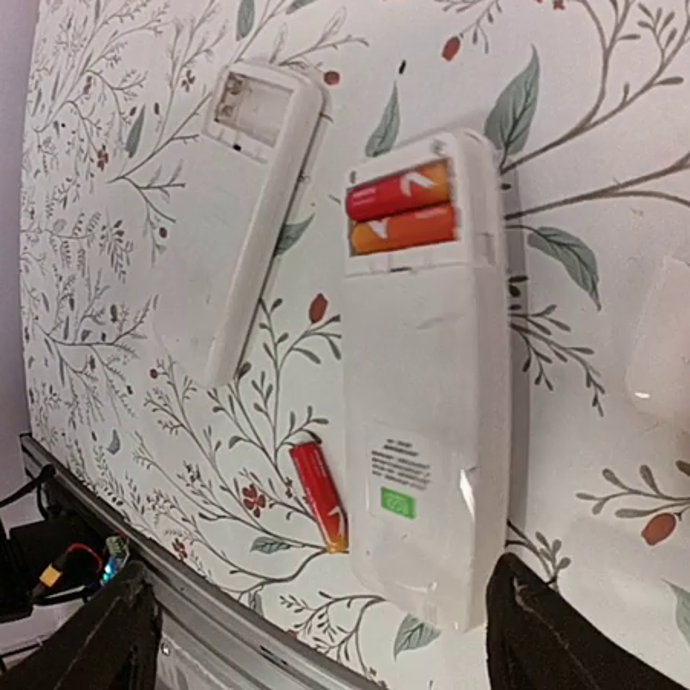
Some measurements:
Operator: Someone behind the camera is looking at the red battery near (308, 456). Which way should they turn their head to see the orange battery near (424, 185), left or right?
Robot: right
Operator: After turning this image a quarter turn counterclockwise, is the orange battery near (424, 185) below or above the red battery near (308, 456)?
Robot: above
